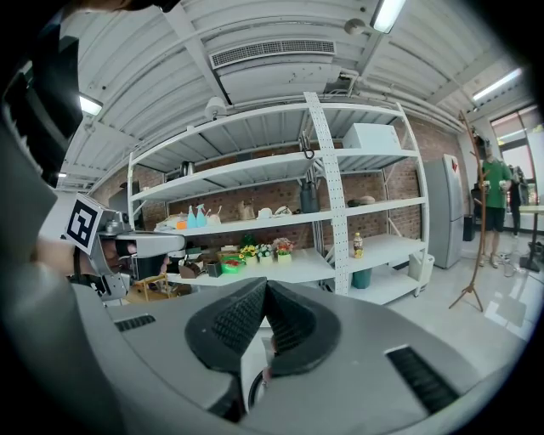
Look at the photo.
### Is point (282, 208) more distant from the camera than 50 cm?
yes

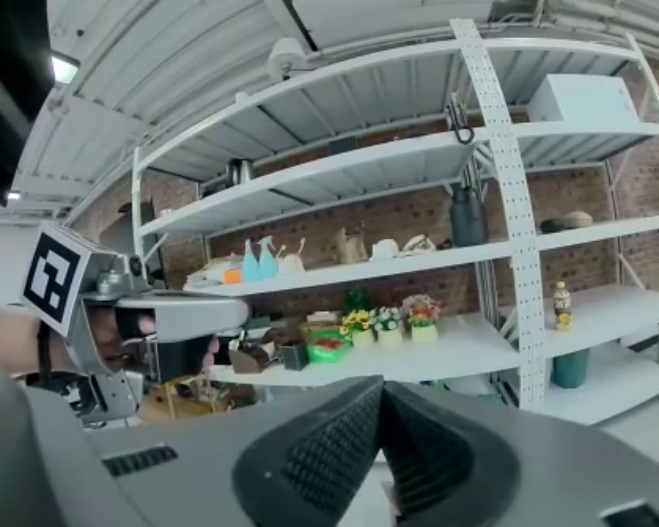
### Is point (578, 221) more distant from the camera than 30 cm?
yes

